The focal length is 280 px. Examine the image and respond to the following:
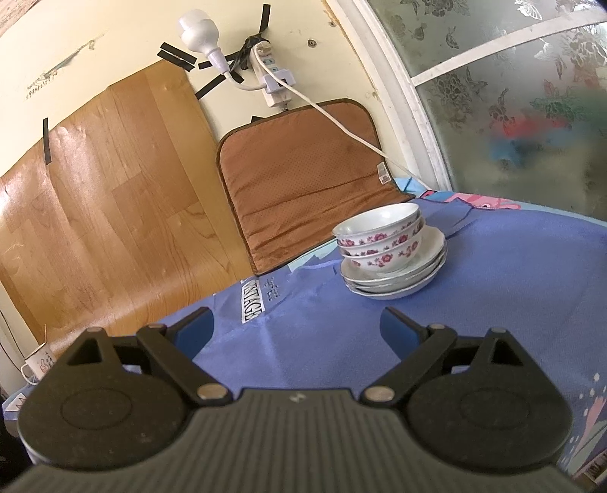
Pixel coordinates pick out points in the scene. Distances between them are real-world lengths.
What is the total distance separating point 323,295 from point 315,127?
0.40m

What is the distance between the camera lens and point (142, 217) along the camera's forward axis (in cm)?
55.8

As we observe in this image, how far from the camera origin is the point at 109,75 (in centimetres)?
47.6

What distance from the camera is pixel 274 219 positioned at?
1.969ft

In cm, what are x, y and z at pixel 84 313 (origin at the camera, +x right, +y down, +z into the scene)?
(-53.3, 18.0, 56.1)

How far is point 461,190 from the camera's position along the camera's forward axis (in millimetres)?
598

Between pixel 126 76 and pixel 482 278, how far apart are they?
0.75 m

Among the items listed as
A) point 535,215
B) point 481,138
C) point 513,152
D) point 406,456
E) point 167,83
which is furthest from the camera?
point 167,83

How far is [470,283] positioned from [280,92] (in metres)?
0.51

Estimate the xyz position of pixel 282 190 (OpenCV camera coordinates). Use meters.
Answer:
(-0.025, -0.112, 0.593)

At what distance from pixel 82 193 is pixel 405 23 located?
818 mm

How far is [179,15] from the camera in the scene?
0.48 metres

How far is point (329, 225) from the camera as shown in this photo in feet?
1.96

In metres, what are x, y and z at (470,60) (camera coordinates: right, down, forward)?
(0.322, -0.331, 0.359)

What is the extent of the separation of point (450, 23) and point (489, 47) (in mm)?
91

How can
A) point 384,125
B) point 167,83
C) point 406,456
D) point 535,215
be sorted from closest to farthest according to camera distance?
point 406,456 → point 535,215 → point 167,83 → point 384,125

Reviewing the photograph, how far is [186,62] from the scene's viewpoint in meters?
0.51

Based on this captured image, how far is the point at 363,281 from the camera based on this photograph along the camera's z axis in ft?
0.83

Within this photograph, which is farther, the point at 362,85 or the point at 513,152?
the point at 362,85

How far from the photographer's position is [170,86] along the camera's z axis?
51.2 centimetres

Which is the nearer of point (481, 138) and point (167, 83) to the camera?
point (481, 138)

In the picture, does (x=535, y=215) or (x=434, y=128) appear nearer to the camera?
(x=535, y=215)

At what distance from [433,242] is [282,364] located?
0.18 meters
